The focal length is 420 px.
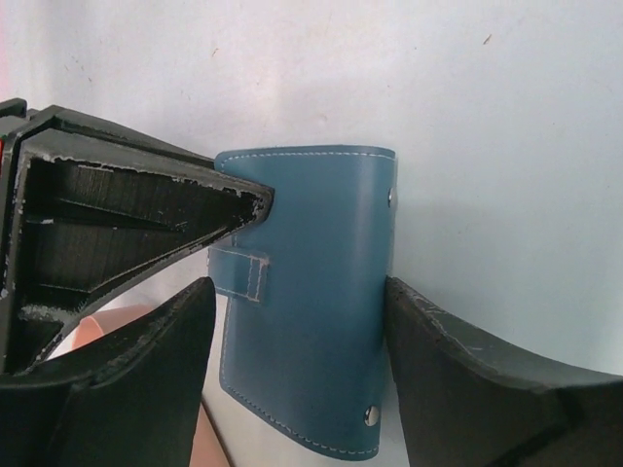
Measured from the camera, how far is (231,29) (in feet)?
0.673

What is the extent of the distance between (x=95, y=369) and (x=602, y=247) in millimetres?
119

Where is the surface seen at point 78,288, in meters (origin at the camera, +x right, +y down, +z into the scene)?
(-0.085, 0.020, 0.150)

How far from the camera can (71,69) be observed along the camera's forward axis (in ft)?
1.218

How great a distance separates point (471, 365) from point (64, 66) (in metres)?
0.443

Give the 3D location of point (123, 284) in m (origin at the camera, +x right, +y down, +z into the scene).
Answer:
(-0.071, 0.019, 0.156)

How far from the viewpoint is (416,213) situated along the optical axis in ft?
0.474

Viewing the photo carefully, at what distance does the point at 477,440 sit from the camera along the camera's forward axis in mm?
71

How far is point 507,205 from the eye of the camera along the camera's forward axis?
12.3 cm

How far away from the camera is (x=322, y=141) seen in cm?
17.1

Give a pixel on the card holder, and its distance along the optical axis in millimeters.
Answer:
(318, 293), 147 millimeters

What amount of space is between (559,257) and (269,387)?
110 millimetres

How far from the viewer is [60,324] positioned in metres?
0.148

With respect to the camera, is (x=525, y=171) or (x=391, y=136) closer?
(x=525, y=171)

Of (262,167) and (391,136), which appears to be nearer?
(391,136)

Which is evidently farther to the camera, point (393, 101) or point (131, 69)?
point (131, 69)

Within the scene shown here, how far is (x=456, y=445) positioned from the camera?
81 mm

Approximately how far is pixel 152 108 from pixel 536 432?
0.903ft
